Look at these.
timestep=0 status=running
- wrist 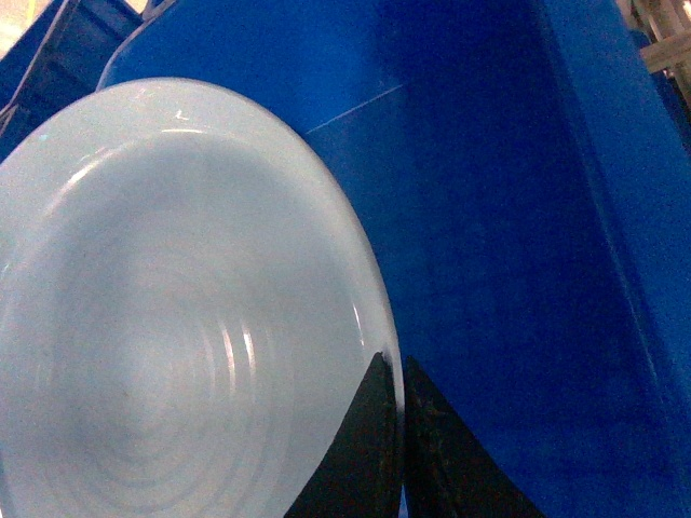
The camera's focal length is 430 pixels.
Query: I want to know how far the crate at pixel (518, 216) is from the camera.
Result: About 28.5 cm
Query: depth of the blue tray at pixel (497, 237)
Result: About 28.9 cm
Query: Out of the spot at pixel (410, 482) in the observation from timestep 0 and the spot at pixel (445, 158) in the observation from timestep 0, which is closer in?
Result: The spot at pixel (410, 482) in the observation from timestep 0
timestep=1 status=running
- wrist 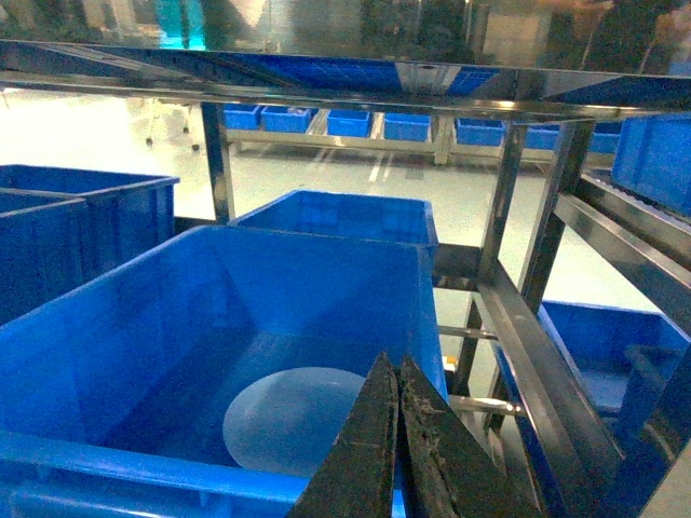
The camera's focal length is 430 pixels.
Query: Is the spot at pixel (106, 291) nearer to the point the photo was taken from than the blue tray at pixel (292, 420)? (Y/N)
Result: Y
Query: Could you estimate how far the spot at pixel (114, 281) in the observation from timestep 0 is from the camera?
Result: About 14.7 cm
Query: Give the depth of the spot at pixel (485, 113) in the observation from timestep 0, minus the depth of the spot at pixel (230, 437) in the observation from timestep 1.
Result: -11.3 cm
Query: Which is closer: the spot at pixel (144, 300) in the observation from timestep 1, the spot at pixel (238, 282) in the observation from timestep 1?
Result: The spot at pixel (144, 300) in the observation from timestep 1
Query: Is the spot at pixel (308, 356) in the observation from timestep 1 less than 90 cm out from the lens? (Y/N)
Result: Y
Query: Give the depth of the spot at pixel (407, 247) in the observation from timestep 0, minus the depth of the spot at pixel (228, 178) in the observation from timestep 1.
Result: -72.8 cm
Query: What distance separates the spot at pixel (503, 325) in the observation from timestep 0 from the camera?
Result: About 26.9 cm
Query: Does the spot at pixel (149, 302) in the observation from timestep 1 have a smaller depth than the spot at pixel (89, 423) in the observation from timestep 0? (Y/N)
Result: N
